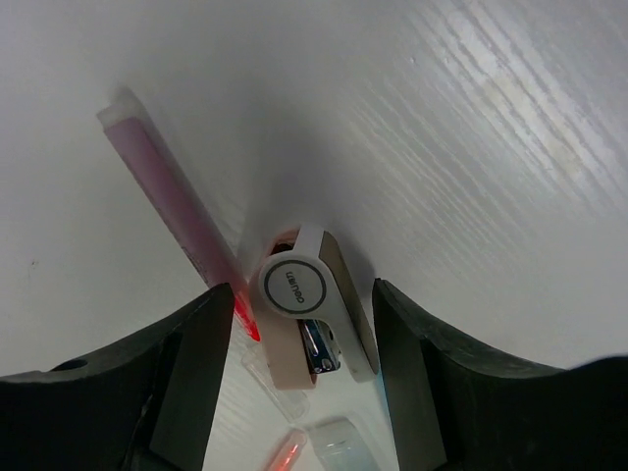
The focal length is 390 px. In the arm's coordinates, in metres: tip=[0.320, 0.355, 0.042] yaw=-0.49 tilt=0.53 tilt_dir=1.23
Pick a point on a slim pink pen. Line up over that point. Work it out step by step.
Slim pink pen: at (167, 188)
Where the gripper would land: (302, 288)
Gap right in the image ≈ -0.049 m
Gap up in the image ≈ 0.037 m
Image right, in the arm's axes = (cos(yaw), sin(yaw)) = (cos(-0.49), sin(-0.49)) = (0.882, -0.471)
Image up, in the arm's axes = (-sin(yaw), cos(yaw)) = (0.471, 0.882)
Move = gap right × image right + gap up × image up = -0.049 × (0.882, -0.471) + 0.037 × (0.471, 0.882) = (-0.026, 0.056) m
New position = tip + move = (0.320, 0.355) + (-0.026, 0.056) = (0.294, 0.411) m
Length of the move = √((-0.026)² + 0.056²) = 0.062 m
Already lined up (within 0.02 m)? 0.062 ≥ 0.02, so no
